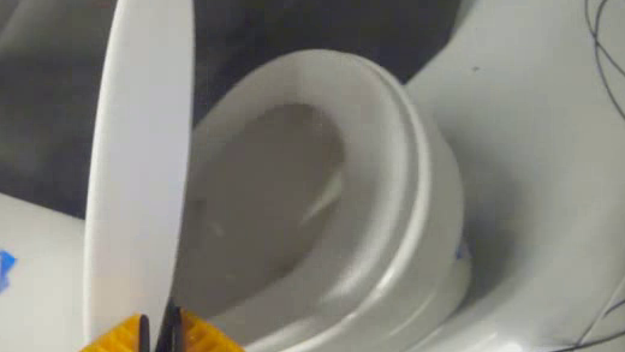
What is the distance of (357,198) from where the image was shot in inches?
11.43

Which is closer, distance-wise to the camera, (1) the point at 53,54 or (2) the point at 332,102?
(2) the point at 332,102

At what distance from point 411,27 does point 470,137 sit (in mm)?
264

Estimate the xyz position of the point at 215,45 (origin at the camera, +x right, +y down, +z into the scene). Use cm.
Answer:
(-15.1, -25.6, 62.4)

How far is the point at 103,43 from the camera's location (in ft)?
1.81

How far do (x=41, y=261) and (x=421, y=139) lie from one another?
47.7cm

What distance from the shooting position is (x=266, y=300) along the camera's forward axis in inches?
12.02

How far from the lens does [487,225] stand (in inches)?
21.33

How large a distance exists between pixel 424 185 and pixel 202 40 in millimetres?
503

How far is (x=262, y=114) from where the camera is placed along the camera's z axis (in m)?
0.43

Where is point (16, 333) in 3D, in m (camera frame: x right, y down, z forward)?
(-0.318, 0.220, 0.325)

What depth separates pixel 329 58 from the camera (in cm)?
36.0

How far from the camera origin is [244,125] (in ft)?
1.44

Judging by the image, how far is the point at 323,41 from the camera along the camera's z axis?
67.9 centimetres

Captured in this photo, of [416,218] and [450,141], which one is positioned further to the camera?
[450,141]

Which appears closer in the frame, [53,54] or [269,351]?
[269,351]

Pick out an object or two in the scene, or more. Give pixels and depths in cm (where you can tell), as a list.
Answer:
- seat (402, 201): 26.3 cm
- pale floor (558, 105)
- white toilet lid (140, 141)
- exposed bowl (275, 189): 45.8 cm

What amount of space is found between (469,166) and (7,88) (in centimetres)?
81.9
